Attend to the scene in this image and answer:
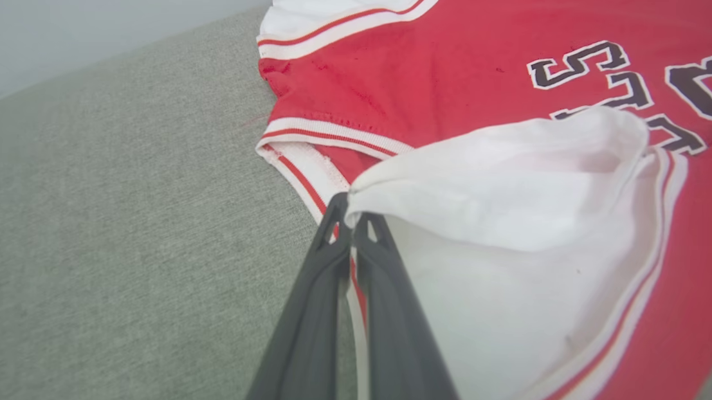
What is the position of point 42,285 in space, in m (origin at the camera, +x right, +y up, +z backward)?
(-0.154, -0.042, -0.154)

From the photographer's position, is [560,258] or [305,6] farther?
[305,6]

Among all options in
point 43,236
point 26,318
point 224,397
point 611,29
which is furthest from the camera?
point 611,29

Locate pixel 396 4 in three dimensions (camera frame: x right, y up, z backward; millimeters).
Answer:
(30, 145, -223)

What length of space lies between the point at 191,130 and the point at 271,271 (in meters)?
0.108

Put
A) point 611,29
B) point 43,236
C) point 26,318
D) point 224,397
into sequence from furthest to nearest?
point 611,29 > point 43,236 > point 26,318 > point 224,397

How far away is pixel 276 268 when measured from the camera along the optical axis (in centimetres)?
14.4

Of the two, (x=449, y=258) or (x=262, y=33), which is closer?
(x=449, y=258)

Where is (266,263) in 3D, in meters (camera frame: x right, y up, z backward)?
(-0.040, -0.029, -0.146)

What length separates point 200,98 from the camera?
0.206 metres

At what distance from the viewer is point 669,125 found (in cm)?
15.3

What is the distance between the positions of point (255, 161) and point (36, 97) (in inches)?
8.62

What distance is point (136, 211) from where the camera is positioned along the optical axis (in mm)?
167

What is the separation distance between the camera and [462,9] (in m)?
0.219

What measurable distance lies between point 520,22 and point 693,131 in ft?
0.398

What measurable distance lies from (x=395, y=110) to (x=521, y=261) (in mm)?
100

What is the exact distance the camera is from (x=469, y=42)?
20.1 cm

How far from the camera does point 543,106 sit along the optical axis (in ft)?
0.553

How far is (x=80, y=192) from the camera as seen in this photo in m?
0.179

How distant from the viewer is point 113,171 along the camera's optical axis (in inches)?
7.20

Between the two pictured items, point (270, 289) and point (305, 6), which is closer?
point (270, 289)

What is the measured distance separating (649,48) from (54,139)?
0.394 metres

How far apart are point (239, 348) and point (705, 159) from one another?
231mm
